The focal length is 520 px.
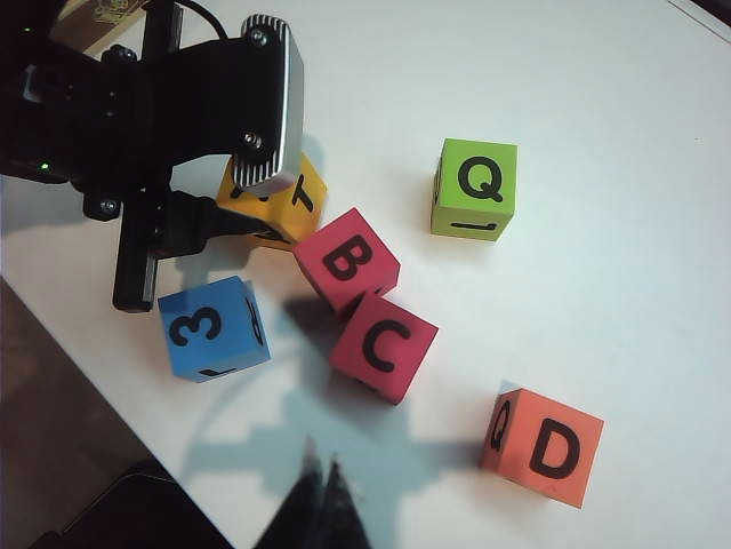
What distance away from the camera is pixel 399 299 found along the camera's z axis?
374mm

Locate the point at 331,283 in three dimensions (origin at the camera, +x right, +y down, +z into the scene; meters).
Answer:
(-0.025, 0.006, 0.325)

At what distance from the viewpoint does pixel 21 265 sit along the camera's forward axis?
1.240 feet

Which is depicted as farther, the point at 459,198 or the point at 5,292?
the point at 5,292

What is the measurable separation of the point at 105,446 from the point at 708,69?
1.138 m

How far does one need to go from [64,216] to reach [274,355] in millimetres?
192

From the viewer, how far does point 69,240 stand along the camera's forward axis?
38.4 centimetres

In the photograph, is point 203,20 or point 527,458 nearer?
point 527,458

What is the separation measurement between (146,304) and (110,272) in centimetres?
14.8

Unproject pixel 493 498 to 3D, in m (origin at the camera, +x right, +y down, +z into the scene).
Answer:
(0.078, 0.145, 0.336)

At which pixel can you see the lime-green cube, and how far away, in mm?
(474, 187), 346 mm

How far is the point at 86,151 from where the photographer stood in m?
0.224

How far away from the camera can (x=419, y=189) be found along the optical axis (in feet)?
1.312

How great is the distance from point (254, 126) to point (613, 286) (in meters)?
0.288

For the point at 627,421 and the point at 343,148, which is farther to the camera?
the point at 343,148

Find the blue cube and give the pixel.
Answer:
(211, 328)

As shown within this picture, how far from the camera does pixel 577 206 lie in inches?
15.61

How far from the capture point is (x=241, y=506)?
0.333 meters

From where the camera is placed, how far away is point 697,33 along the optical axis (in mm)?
445
